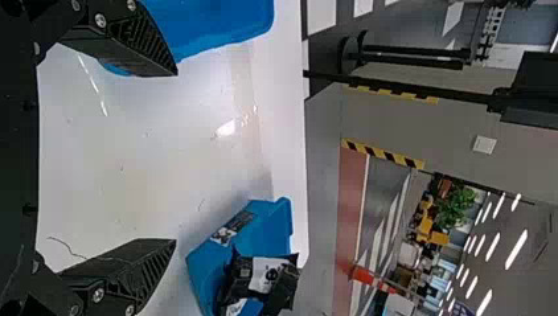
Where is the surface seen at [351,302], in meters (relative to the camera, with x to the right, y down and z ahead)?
(1.335, 2.680, 5.282)

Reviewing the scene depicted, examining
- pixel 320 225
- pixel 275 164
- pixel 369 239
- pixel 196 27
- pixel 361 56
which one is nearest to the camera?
pixel 196 27

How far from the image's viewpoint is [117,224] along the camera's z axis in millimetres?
365

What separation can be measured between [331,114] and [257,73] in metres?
2.108

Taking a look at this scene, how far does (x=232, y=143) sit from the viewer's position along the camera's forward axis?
1.636 feet

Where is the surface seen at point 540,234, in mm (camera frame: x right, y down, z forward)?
(4628, 1362, 5025)

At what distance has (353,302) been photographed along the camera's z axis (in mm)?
5494

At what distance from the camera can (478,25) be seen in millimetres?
8781

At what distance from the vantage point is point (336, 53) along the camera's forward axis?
230.5cm

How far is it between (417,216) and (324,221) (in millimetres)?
6560

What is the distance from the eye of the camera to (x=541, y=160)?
1933 millimetres

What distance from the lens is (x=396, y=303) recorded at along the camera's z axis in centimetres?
683.2

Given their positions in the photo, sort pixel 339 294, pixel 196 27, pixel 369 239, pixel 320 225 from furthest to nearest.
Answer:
pixel 369 239 > pixel 339 294 > pixel 320 225 > pixel 196 27

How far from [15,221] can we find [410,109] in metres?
2.536

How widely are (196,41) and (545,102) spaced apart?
1525 millimetres

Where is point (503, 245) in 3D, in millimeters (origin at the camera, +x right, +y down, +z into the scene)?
(4916, 1919, 6213)

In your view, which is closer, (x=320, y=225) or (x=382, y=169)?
(x=320, y=225)

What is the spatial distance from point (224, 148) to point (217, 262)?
7.22 inches

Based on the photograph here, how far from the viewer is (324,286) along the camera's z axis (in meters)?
3.778

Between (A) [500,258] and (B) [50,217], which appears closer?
(B) [50,217]

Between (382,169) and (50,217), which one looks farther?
(382,169)

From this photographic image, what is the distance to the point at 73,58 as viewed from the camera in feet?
0.922

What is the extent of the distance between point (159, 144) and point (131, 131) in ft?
0.143
